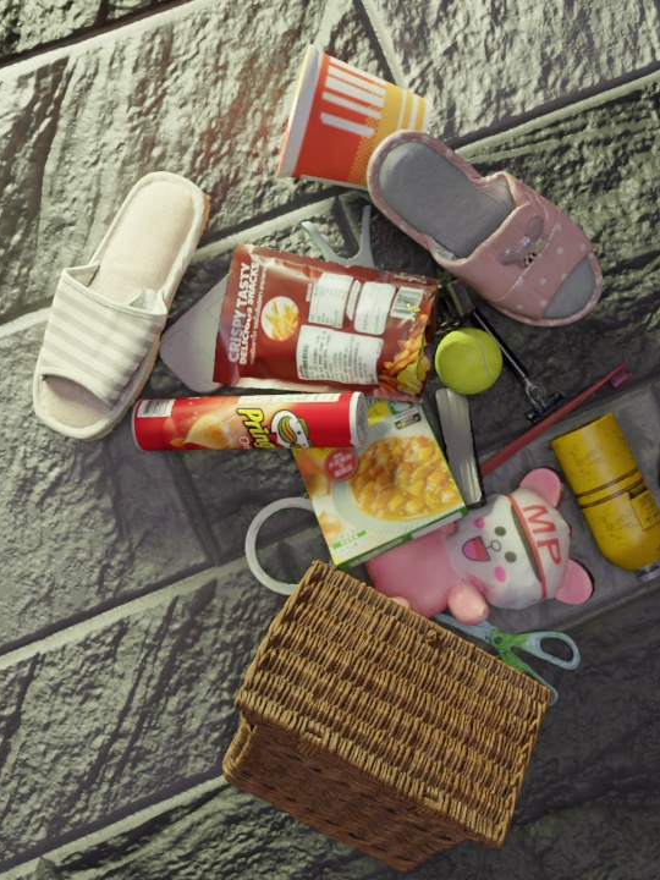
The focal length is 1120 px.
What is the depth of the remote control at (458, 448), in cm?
108.7
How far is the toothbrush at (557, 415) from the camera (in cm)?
112.2
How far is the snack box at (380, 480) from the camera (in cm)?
106.2
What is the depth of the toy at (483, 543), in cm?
107.8
